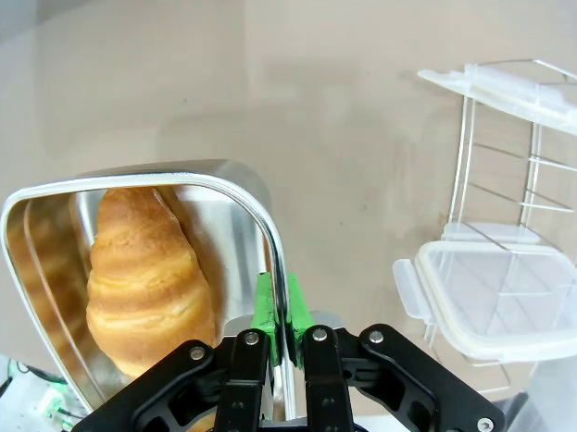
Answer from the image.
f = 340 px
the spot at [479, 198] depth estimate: 30 cm
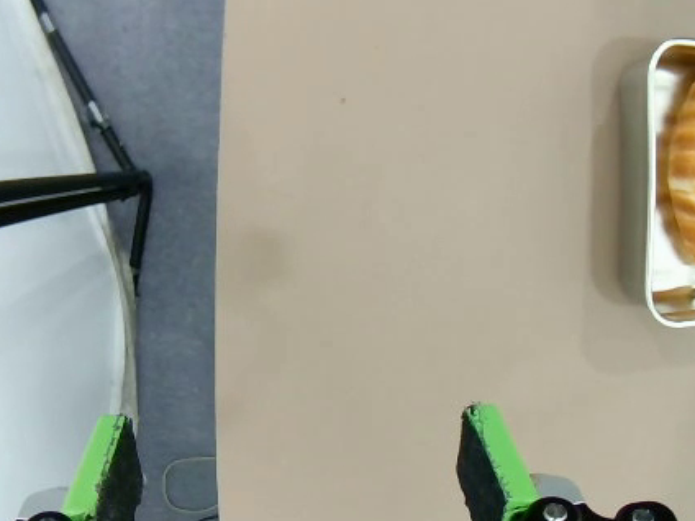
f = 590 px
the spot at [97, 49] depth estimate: 112 cm
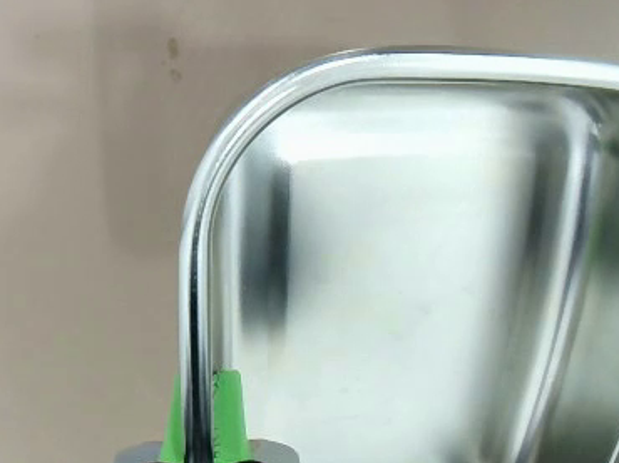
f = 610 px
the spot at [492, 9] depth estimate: 31 cm
